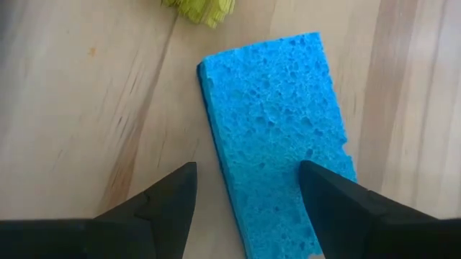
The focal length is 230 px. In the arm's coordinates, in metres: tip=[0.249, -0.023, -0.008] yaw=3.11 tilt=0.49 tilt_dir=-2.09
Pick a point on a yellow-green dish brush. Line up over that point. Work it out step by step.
Yellow-green dish brush: pixel (205, 11)
Going straight down, the gripper lands at: (250, 170)
Offset right in the picture ~ -0.023 m
Offset up in the picture ~ 0.069 m
Picture right, in the arm's axes = (cos(yaw), sin(yaw)) = (cos(3.11), sin(3.11)) = (-1.000, 0.032)
Picture up, in the arm's axes = (-sin(yaw), cos(yaw)) = (-0.032, -1.000)
Move = offset right * picture right + offset up * picture up = -0.023 * (-1.000, 0.032) + 0.069 * (-0.032, -1.000) = (0.021, -0.070) m
Target = tip + move = (0.249, -0.023) + (0.021, -0.070) = (0.270, -0.093) m
Length of the move = sqrt(0.021**2 + (-0.070)**2) = 0.073 m
Lined up to begin with (within 0.02 m)? 0.073 >= 0.02, so no
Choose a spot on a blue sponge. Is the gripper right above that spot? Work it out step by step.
Blue sponge: pixel (272, 108)
Going straight down, the gripper lands at: (250, 170)
Offset right in the picture ~ 0.007 m
Offset up in the picture ~ 0.028 m
Picture right, in the arm's axes = (cos(yaw), sin(yaw)) = (cos(3.11), sin(3.11)) = (-1.000, 0.032)
Picture up, in the arm's axes = (-sin(yaw), cos(yaw)) = (-0.032, -1.000)
Move = offset right * picture right + offset up * picture up = 0.007 * (-1.000, 0.032) + 0.028 * (-0.032, -1.000) = (-0.008, -0.028) m
Target = tip + move = (0.249, -0.023) + (-0.008, -0.028) = (0.241, -0.051) m
Length of the move = sqrt((-0.008)**2 + (-0.028)**2) = 0.029 m
Lined up (within 0.02 m)? 0.029 >= 0.02, so no
